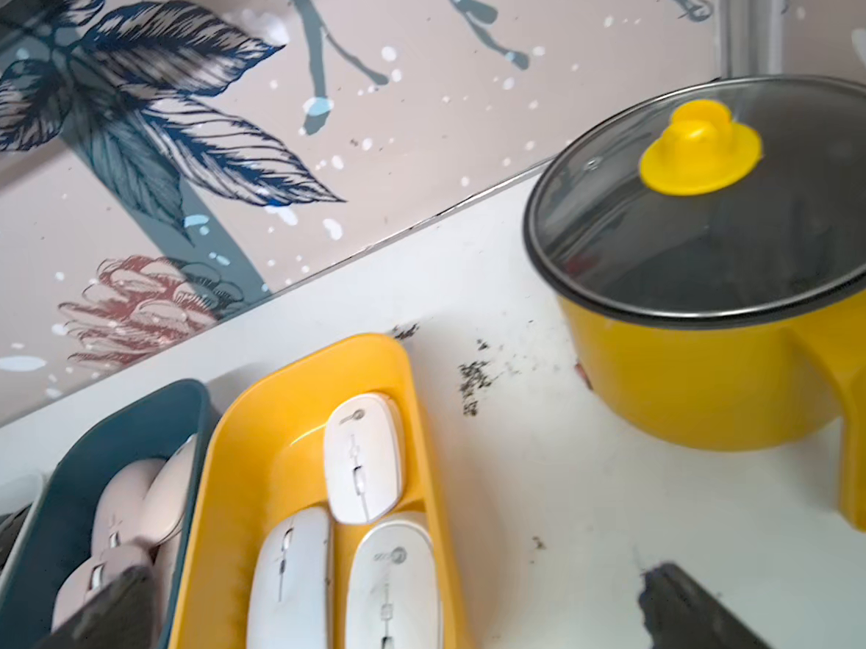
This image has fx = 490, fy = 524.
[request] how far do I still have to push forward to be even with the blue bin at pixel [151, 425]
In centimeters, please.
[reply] 29.7
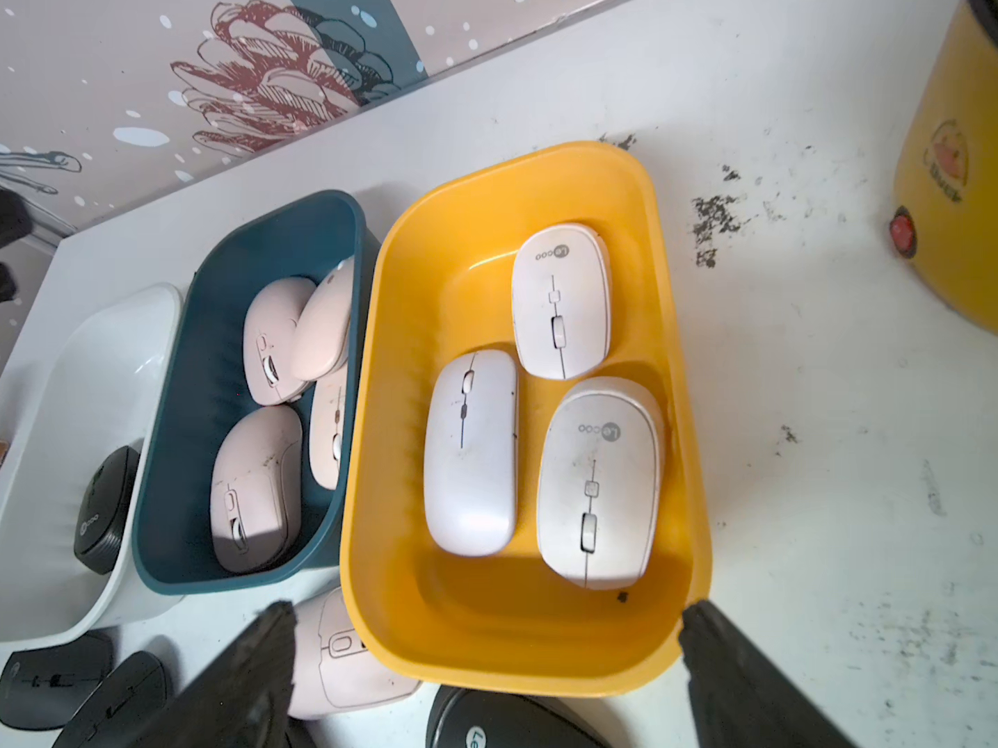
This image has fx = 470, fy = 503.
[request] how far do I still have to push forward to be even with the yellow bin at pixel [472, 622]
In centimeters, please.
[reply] 9.9
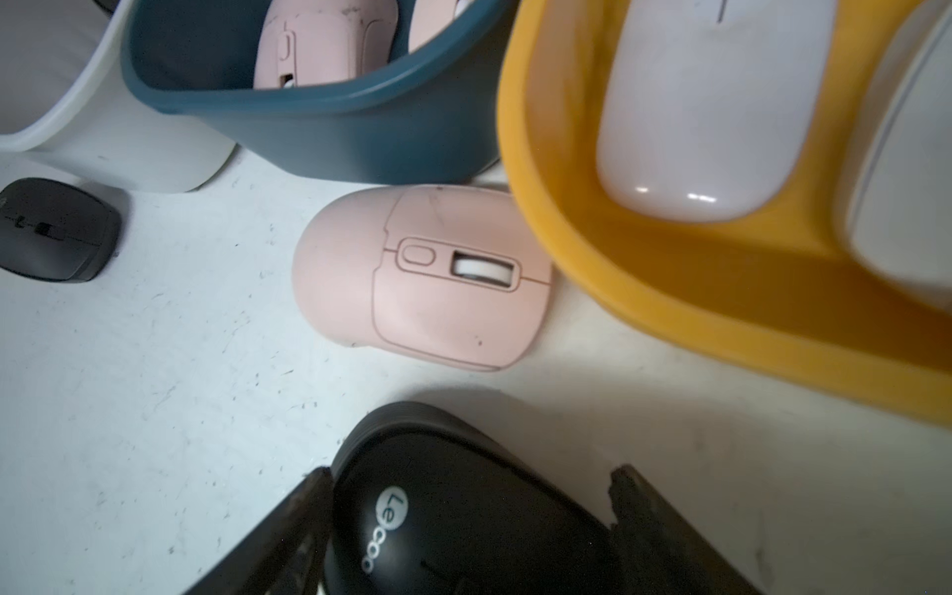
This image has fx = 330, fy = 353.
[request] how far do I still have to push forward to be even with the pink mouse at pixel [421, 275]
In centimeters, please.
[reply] 2.9
